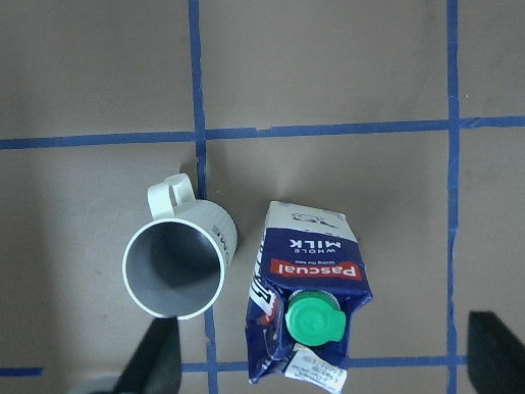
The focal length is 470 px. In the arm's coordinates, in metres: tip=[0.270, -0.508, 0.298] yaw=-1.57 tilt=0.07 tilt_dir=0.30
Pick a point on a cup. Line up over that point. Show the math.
Cup: pixel (177, 257)
Going straight down, the gripper lands at: (305, 199)
Gap right in the picture ~ -0.128 m
Gap up in the picture ~ -0.056 m
Picture right, in the arm's axes = (cos(yaw), sin(yaw)) = (cos(-1.57), sin(-1.57)) = (0.001, -1.000)
Picture up, in the arm's axes = (-sin(yaw), cos(yaw)) = (1.000, 0.001)
Move = gap right * picture right + gap up * picture up = -0.128 * (0.001, -1.000) + (-0.056) * (1.000, 0.001) = (-0.056, 0.128) m
Target = tip + move = (0.270, -0.508) + (-0.056, 0.128) = (0.214, -0.380) m
Distance to move = sqrt((-0.056)**2 + 0.128**2) = 0.140 m
Already lined up (within 0.02 m)? 0.140 >= 0.02, so no
